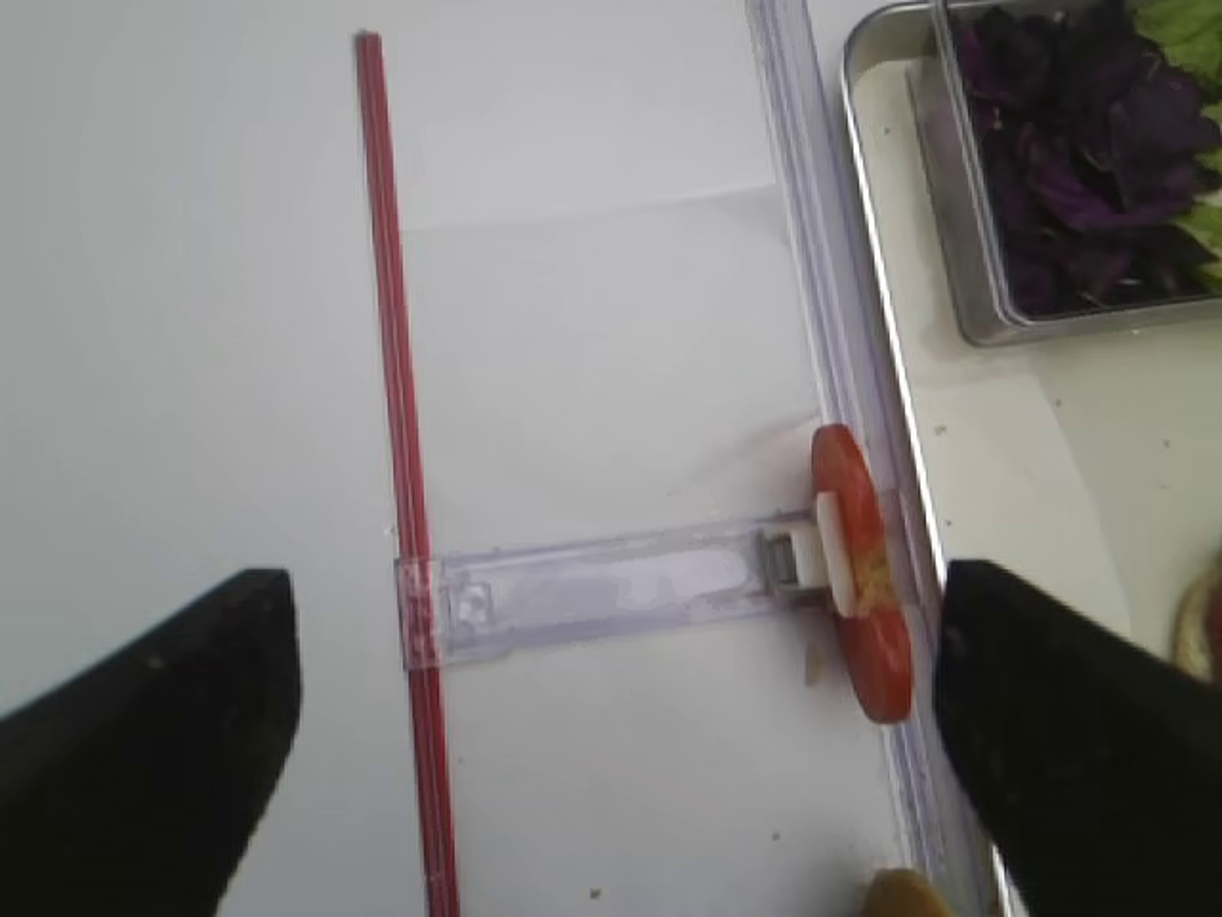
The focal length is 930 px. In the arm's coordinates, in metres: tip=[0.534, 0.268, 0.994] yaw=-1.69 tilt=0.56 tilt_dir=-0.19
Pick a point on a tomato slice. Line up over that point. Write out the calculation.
Tomato slice: pixel (875, 640)
Going straight down, the gripper lands at: (586, 602)
Error right in the image ≈ 0.087 m
Error up in the image ≈ -0.011 m
Image right, in the arm's axes = (cos(yaw), sin(yaw)) = (cos(-1.69), sin(-1.69)) = (-0.119, -0.993)
Image up, in the arm's axes = (-sin(yaw), cos(yaw)) = (0.993, -0.119)
Move = error right · image right + error up · image up = 0.087 · (-0.119, -0.993) + (-0.011) · (0.993, -0.119) = (-0.021, -0.085) m
Goal = tip + move = (0.534, 0.268) + (-0.021, -0.085) = (0.513, 0.183) m
Distance to move = √((-0.021)² + (-0.085)²) = 0.088 m
Lined up before moving (within 0.02 m)? 0.088 ≥ 0.02, so no
